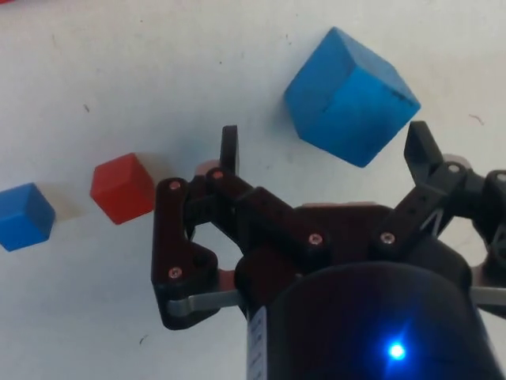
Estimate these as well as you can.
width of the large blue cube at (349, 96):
6.7 cm
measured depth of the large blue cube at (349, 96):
24.4 cm
